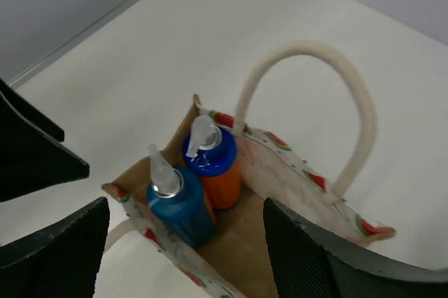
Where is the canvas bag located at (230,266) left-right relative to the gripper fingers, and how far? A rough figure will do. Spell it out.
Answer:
Five centimetres right
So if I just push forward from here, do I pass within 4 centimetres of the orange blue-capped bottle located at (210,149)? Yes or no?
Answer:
No
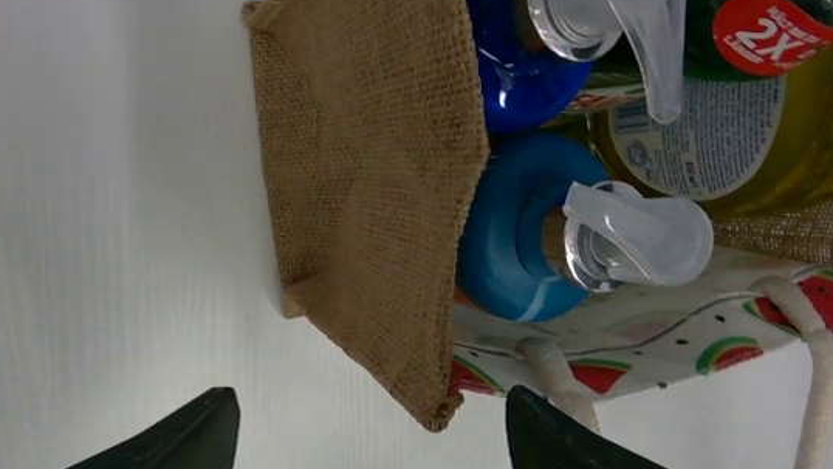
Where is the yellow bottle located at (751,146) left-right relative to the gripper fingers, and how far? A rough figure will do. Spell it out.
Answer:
Fifteen centimetres right
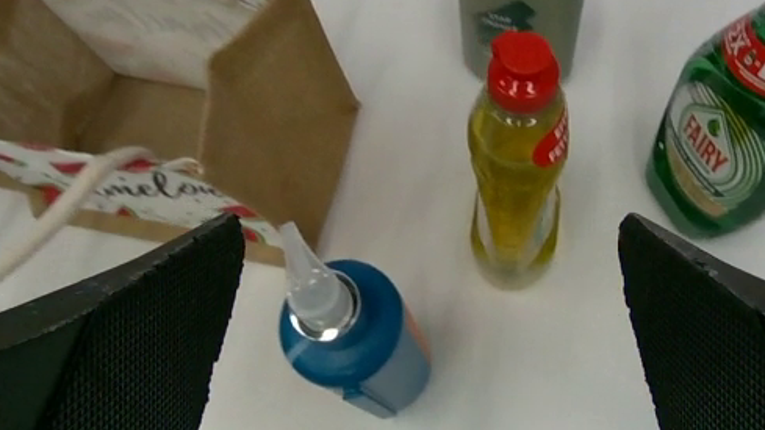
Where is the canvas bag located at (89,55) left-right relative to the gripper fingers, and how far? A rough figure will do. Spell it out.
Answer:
Twenty-six centimetres left
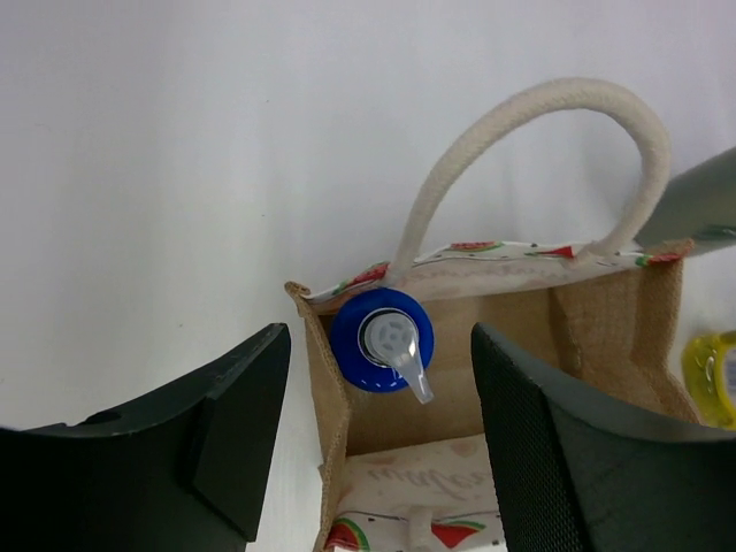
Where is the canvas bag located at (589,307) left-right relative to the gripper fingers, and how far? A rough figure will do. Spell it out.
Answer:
Fifteen centimetres right
